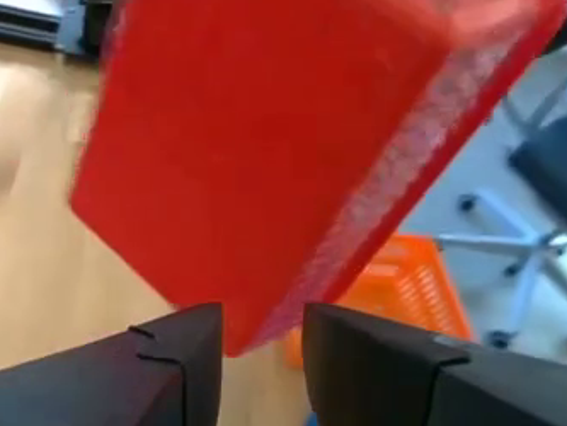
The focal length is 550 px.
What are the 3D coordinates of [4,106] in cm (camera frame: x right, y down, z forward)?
(-39.0, -15.0, 73.0)

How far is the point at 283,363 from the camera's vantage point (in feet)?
2.072

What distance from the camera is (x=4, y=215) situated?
2.015 feet

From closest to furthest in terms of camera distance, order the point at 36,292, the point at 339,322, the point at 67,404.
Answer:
1. the point at 67,404
2. the point at 339,322
3. the point at 36,292

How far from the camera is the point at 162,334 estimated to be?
80 millimetres

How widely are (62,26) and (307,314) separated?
0.842 m

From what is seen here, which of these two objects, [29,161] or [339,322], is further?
[29,161]

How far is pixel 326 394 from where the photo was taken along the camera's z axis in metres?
0.094

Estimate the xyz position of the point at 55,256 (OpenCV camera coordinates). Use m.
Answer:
(-0.263, 0.050, 0.606)

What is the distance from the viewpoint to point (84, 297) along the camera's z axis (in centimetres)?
58.5

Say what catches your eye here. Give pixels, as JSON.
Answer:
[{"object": "red basket", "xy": [293, 111]}]

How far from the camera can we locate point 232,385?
0.586 metres

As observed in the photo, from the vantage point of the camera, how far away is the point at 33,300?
0.557m

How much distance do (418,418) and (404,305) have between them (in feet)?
1.593

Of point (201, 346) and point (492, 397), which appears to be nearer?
point (492, 397)

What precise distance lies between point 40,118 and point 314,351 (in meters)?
0.745

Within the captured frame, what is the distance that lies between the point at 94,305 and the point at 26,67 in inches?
17.02

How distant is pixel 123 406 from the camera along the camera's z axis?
48 mm
